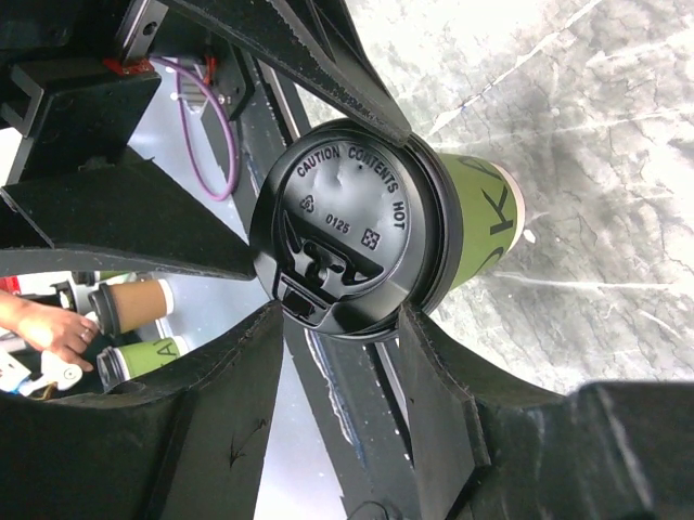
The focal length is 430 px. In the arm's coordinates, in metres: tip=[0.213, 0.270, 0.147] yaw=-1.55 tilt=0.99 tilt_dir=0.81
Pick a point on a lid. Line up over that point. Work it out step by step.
Lid: at (348, 237)
Where the gripper would land: (362, 303)
Gap right in the picture ≈ -0.010 m
Gap up in the picture ≈ 0.023 m
Picture right, in the arm's axes = (cos(yaw), sin(yaw)) = (cos(-1.55), sin(-1.55)) = (0.021, -1.000)
Picture up, in the arm's axes = (-sin(yaw), cos(yaw)) = (1.000, 0.021)
Move = gap right × picture right + gap up × picture up = -0.010 × (0.021, -1.000) + 0.023 × (1.000, 0.021) = (0.023, 0.010) m
Target = tip + move = (0.213, 0.270) + (0.023, 0.010) = (0.236, 0.280) m
Distance to move = √(0.023² + 0.010²) = 0.025 m
Lined up before the move (within 0.02 m)? 0.025 ≥ 0.02, so no
